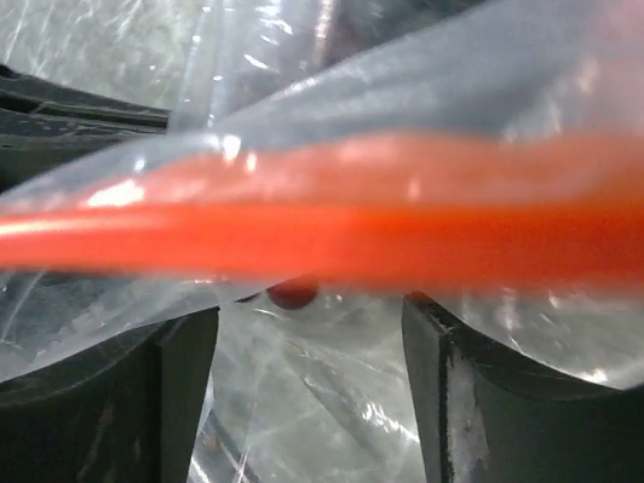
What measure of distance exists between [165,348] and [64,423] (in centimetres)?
4.1

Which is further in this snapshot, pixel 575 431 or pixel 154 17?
pixel 154 17

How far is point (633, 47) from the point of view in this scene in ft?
0.40

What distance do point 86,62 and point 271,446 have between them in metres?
0.28

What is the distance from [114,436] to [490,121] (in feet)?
0.41

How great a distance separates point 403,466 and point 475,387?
3.91 inches

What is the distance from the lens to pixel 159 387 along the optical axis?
104 millimetres

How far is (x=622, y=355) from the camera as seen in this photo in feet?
0.41

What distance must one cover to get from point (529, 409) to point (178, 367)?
3.31 inches

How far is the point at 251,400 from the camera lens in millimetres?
219

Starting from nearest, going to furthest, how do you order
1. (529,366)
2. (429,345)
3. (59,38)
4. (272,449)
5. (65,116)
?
(529,366) < (429,345) < (65,116) < (272,449) < (59,38)

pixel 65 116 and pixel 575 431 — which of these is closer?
pixel 575 431

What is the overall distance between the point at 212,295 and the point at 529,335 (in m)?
0.10

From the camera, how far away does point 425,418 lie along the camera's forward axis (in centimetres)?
12.5

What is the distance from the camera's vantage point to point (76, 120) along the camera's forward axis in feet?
0.48

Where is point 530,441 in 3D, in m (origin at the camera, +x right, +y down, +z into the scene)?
(0.028, 0.027, 0.063)

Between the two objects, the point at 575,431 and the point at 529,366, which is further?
the point at 529,366

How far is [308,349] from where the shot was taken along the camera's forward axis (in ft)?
0.65

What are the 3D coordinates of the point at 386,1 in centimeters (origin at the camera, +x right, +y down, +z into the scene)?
(2.2, -8.3, 16.3)

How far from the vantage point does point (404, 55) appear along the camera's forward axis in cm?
15.4

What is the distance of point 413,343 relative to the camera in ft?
0.45

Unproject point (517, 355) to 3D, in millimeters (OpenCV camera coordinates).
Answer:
(38, 22, 91)

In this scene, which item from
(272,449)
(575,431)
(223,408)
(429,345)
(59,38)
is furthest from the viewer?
(59,38)
